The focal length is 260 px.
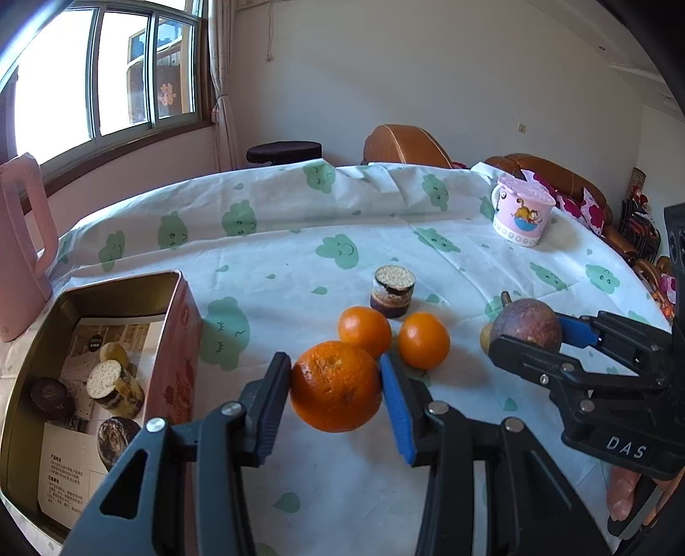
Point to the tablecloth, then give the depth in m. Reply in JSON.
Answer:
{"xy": [299, 256], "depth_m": 0.268}

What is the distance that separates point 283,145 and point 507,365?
2182mm

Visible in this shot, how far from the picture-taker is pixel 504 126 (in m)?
1.791

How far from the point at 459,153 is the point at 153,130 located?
2.557 metres

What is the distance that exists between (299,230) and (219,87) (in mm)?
2133

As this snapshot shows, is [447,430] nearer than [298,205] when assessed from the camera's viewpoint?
Yes

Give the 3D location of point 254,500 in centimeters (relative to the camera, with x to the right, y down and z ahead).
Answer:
(-4.1, 10.6, 9.7)

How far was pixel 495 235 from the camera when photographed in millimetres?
339

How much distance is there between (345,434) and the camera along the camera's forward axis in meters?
0.131

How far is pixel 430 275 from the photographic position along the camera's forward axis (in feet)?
0.810

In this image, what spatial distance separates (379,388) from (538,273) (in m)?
0.300

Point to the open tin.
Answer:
(86, 308)

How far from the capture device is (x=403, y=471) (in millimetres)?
113

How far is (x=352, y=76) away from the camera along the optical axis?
168.8cm

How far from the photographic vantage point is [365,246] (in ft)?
0.938

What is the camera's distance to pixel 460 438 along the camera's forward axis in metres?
0.061

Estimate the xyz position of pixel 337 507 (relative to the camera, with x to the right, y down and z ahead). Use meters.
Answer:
(0.001, 0.107, 0.098)

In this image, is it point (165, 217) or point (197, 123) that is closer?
point (165, 217)

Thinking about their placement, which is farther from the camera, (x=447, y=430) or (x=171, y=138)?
(x=171, y=138)
